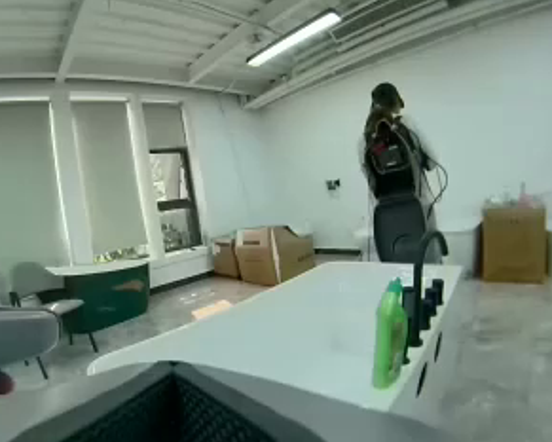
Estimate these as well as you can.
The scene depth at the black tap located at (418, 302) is 2.4 feet.
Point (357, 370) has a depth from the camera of 4.4 feet.
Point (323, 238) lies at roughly 14.3 feet from the camera.
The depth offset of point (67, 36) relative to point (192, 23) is -2.2 feet.
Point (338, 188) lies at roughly 13.5 feet from the camera.
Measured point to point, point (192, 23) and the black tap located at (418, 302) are 9.9 feet apart.
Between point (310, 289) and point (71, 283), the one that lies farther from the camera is point (71, 283).
